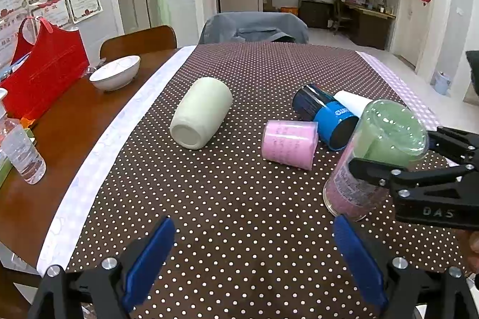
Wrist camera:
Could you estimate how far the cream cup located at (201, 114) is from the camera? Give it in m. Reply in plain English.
The estimated depth of the cream cup located at (201, 114) from the camera is 0.297 m.

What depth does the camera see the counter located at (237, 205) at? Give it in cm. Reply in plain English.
Relative to the camera, the counter located at (237, 205) sits at a depth of 25.9 cm.

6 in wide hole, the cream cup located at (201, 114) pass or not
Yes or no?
yes

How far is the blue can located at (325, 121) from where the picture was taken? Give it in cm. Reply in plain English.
The range from the camera to the blue can located at (325, 121) is 30.0 cm.

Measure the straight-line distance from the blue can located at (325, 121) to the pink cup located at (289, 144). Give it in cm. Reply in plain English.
The blue can located at (325, 121) and the pink cup located at (289, 144) sit about 7.5 cm from each other.

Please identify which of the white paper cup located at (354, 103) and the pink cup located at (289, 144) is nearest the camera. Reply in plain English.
From the camera's viewpoint, the closer of the white paper cup located at (354, 103) and the pink cup located at (289, 144) is the pink cup.

